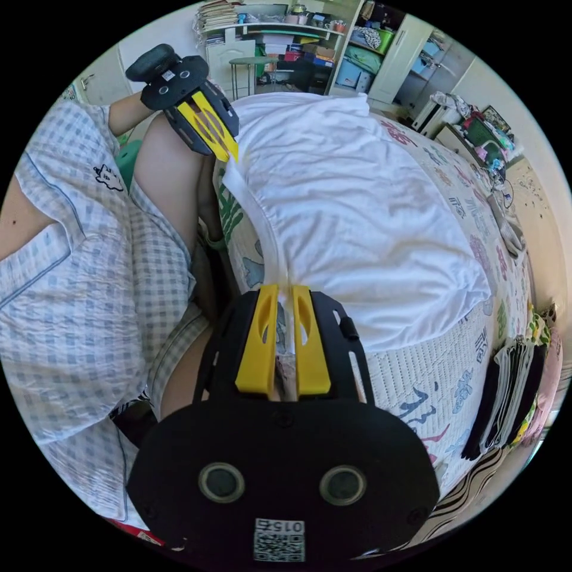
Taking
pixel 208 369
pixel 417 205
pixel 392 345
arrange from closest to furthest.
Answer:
pixel 208 369
pixel 392 345
pixel 417 205

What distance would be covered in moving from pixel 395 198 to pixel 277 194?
183 millimetres

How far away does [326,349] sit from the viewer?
0.072 metres

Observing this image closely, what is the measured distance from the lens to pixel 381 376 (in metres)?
0.160

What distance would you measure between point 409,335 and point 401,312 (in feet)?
0.106

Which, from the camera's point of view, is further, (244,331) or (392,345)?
(392,345)

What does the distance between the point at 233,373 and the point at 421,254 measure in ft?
0.878

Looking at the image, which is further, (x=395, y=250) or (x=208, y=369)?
(x=395, y=250)

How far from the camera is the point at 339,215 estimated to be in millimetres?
183

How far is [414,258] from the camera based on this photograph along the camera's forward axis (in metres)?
0.188

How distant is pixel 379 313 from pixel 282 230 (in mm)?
146

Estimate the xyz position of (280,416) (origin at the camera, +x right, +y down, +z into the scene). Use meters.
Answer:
(-0.001, 0.042, 0.046)

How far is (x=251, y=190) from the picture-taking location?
0.201m

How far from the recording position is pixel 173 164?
253 millimetres

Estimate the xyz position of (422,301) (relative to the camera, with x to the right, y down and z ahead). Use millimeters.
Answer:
(183, 16, 178)

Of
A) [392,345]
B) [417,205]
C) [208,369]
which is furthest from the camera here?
[417,205]

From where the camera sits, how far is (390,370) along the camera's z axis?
162 millimetres

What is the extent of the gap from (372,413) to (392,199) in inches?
10.81

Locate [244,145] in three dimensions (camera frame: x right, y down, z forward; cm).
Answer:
(-6.3, -22.4, 20.0)

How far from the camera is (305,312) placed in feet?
0.312

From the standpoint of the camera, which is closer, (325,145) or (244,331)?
(244,331)

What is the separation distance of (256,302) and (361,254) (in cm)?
13.9

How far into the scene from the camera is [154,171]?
236 mm
